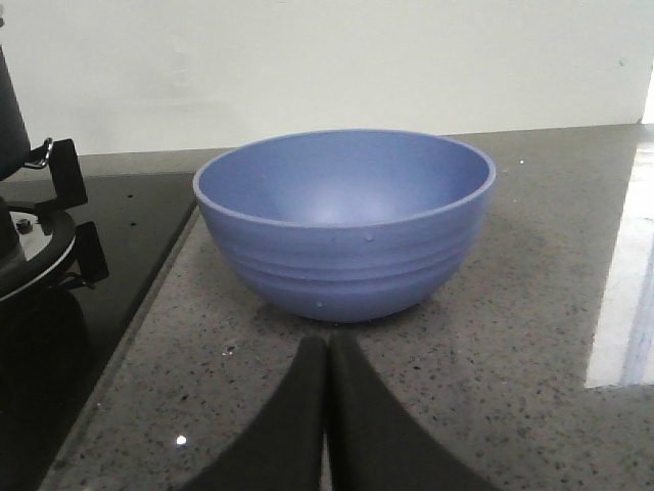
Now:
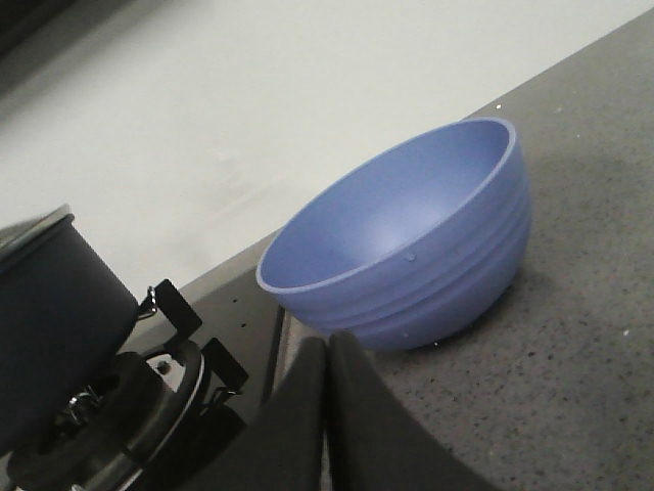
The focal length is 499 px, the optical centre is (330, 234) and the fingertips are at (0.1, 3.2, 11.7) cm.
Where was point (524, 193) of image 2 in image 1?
[476, 230]
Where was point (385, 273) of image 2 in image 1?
[338, 241]
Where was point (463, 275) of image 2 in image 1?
[399, 274]
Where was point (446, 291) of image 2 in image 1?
[378, 281]
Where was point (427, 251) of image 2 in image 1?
[387, 238]
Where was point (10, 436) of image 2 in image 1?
out of view
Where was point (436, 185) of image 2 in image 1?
[391, 186]
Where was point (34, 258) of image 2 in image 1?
out of view
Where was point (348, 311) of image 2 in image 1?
[283, 260]
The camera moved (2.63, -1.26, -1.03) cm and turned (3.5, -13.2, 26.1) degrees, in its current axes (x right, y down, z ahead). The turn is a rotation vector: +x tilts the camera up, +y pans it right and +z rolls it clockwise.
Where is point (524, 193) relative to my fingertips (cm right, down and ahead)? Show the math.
In image 1: (476, 230)
Lens distortion: small
Corrected for the turn = (476, 230) rotated by (-3.5, 13.2, -26.1) degrees = (596, 163)
Shift in x = 596 - 524 = 72 px
Pixels from centre = 596 - 330 = 266 px
Depth = (focal length × move right - pixels from centre × move ahead) / shift = (499 × 2.63 - 266 × (-1.03)) / 72 = (1312.37 - (-273.98)) / 72 = 1586.35 / 72 = 22.0 cm
Right of the camera = (x - centre x) × depth / focal length = (524 - 330) × 22.0 / 499 = 8.6 cm
Down from the camera = (y - centre y) × depth / focal length = (193 - 234) × 22.0 / 499 = -1.8 cm
From the fingertips = (right, down, depth) - fingertips = (8.6, -1.8, 22.0) - (0.1, 3.2, 11.7) = (8.5, -5.0, 10.3) cm
If I closed now, would that point be between the fingertips? no
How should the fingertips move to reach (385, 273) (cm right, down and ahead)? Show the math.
In image 1: (338, 241)
Lens distortion: small
Corrected for the turn = (338, 241) rotated by (-3.5, 13.2, -26.1) degrees = (461, 240)
Shift in x = 461 - 385 = 76 px
Pixels from centre = 461 - 330 = 131 px
Depth = (focal length × move right - pixels from centre × move ahead) / shift = (499 × 2.63 - 131 × (-1.03)) / 76 = (1312.37 - (-134.93)) / 76 = 1447.3 / 76 = 19.0 cm
Right of the camera = (x - centre x) × depth / focal length = (385 - 330) × 19.0 / 499 = 2.1 cm
Down from the camera = (y - centre y) × depth / focal length = (273 - 234) × 19.0 / 499 = 1.5 cm
From the fingertips = (right, down, depth) - fingertips = (2.1, 1.5, 19.0) - (0.1, 3.2, 11.7) = (2.0, -1.7, 7.3) cm
If I closed now, would that point be between the fingertips? no
